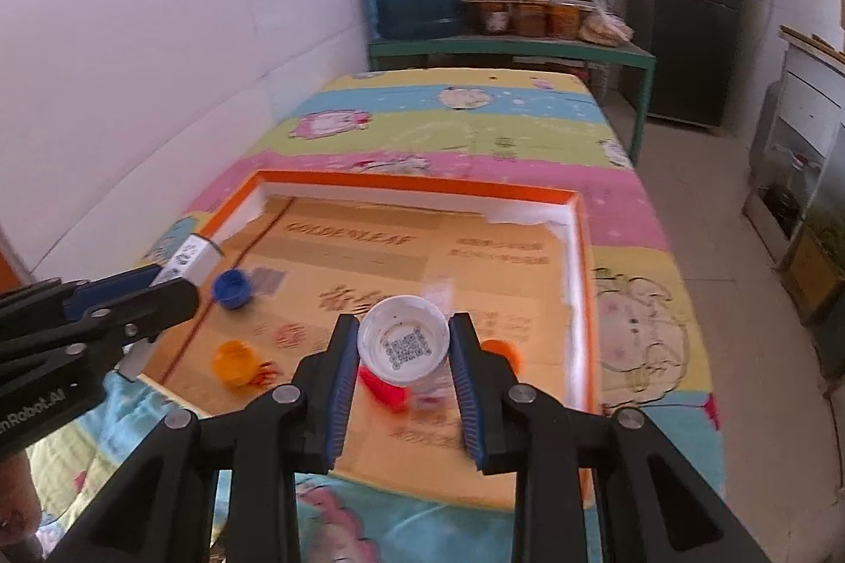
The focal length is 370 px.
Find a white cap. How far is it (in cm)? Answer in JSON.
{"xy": [404, 333], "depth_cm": 11.7}
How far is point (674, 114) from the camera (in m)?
1.56
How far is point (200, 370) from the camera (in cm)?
20.8
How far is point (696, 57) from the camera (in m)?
1.32
